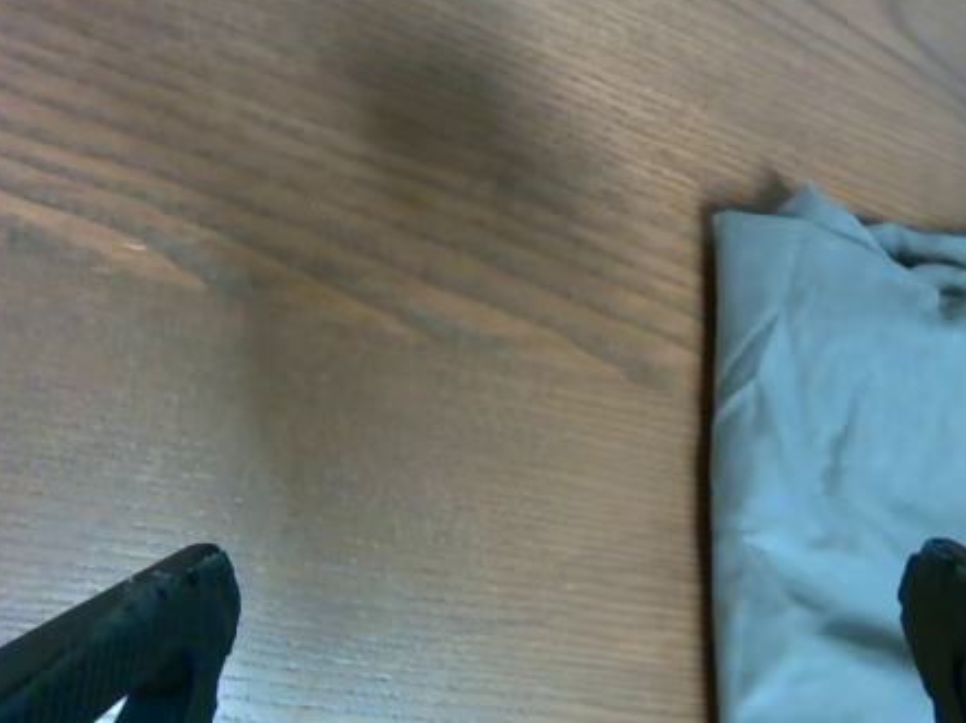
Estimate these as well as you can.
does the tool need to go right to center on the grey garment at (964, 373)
Yes.
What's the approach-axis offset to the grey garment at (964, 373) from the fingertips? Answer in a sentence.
For the fingertips to be even with the grey garment at (964, 373), the arm must advance 0.231 meters.
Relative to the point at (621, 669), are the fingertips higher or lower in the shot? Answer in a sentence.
In the shot, the fingertips appear higher than the point at (621, 669).
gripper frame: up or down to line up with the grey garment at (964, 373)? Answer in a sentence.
For pointing at the grey garment at (964, 373), the required vertical shift in the end effector's frame is down.
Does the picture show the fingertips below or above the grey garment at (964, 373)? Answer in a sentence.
In the picture, the fingertips are below the grey garment at (964, 373).
